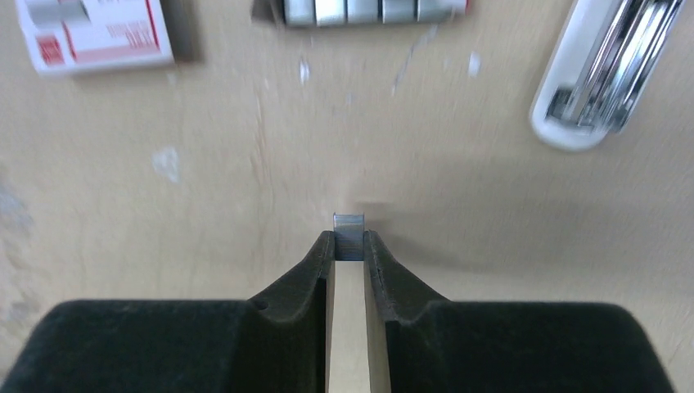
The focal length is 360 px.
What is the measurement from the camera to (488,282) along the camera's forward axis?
6.72 inches

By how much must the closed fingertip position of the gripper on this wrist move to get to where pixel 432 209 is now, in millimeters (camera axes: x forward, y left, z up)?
(15, -38, 12)

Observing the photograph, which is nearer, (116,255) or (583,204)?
(583,204)

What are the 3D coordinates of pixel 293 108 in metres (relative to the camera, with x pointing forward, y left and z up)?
(0.160, 0.027, 0.042)

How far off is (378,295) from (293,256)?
10.9 centimetres

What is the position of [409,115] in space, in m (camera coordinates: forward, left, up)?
(0.154, -0.024, 0.037)

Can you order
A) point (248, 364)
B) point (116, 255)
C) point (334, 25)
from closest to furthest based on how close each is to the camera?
point (248, 364) → point (334, 25) → point (116, 255)

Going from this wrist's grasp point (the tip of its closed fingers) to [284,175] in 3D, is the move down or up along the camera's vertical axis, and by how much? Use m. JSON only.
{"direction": "up", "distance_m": 0.028}

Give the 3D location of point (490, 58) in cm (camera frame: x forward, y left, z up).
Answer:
(14.2, -5.5, 5.8)

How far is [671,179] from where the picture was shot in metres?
0.145

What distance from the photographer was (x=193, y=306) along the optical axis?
3.4 cm

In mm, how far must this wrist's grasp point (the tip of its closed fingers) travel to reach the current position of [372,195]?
27

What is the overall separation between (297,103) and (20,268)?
205 mm

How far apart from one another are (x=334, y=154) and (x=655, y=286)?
158 mm

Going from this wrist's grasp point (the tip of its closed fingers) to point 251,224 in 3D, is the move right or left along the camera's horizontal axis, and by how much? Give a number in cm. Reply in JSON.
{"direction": "left", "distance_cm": 5.0}

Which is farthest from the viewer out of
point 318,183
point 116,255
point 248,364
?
point 116,255

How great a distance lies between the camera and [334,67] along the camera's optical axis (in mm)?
153

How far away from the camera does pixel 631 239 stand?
15.4 centimetres

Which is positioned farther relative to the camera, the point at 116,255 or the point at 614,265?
the point at 116,255

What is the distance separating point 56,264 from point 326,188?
17.4cm

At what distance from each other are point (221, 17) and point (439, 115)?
103 mm

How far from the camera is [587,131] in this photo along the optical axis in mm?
135

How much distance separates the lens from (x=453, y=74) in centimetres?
14.6

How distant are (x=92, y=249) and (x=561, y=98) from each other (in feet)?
0.814

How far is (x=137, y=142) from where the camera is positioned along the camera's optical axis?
0.177 meters

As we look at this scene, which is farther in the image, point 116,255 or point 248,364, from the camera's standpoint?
point 116,255

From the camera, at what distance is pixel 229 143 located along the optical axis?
0.558ft
